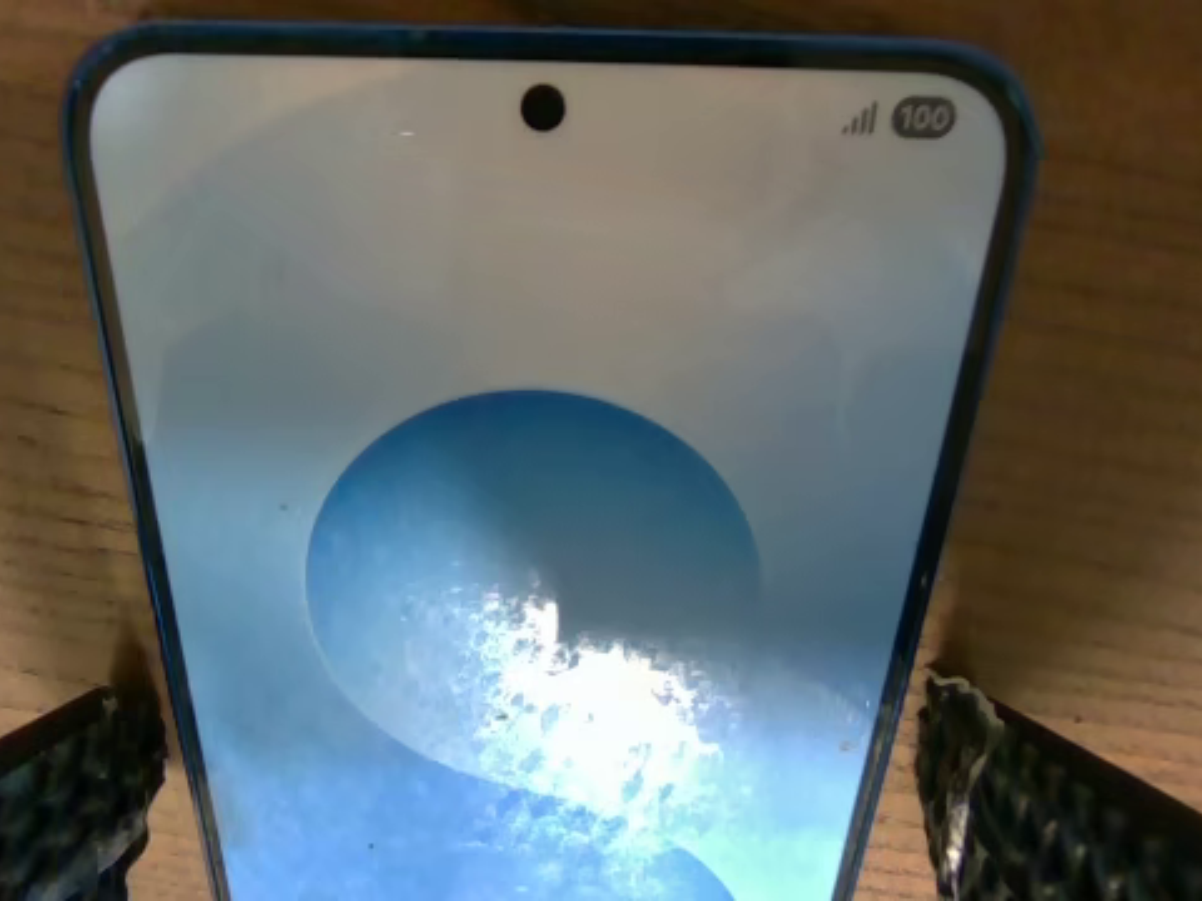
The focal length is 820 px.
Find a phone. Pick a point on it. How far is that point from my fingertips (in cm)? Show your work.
Where the fingertips would meet: pixel (537, 739), depth ~ 9.5 cm
Phone: pixel (552, 286), depth ~ 7.1 cm
Ahead = object depth - fingertip depth = 7.1 - 9.5 = -2.4 cm
Right of the fingertips ~ 0.2 cm
Down from the fingertips ~ -4.8 cm
Straight-line distance = sqrt(ahead**2 + right**2 + down**2) = sqrt((-2.4)**2 + 0.2**2 + (-4.8)**2) = 5.4 cm
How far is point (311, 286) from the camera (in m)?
0.07
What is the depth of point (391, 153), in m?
0.07
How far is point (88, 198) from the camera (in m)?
0.07
